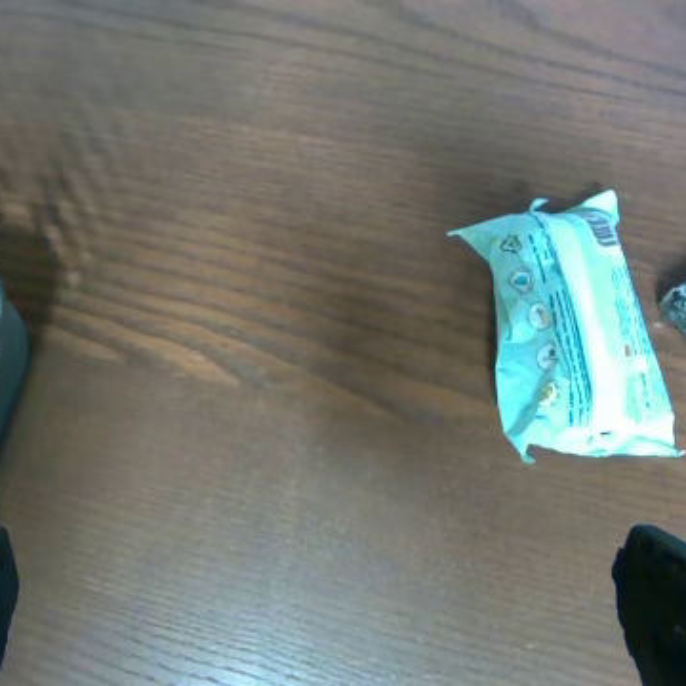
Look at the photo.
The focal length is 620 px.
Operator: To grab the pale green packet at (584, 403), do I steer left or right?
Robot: right
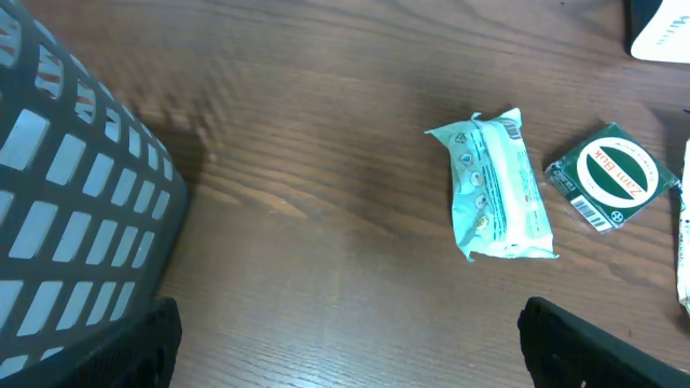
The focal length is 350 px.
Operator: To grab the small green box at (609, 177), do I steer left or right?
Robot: right
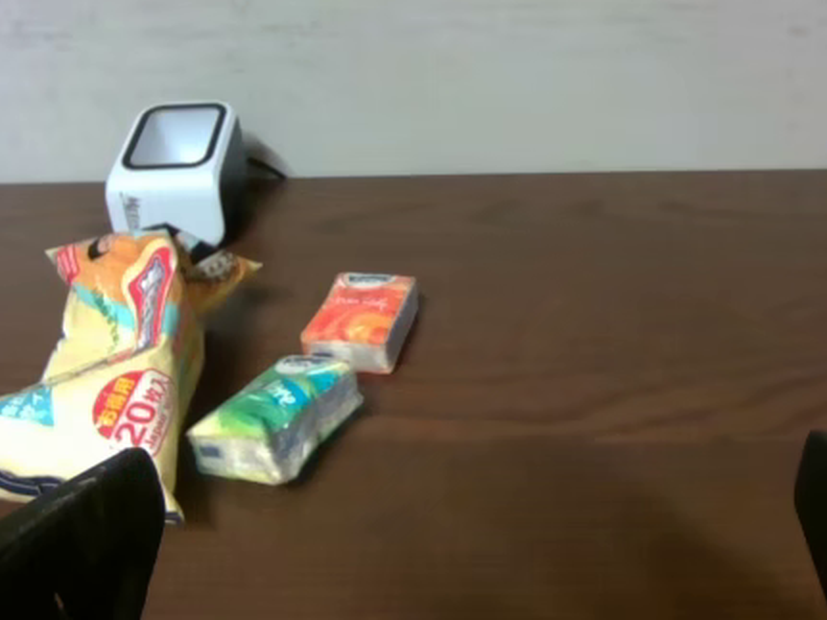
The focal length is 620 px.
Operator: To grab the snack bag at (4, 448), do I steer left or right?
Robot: left
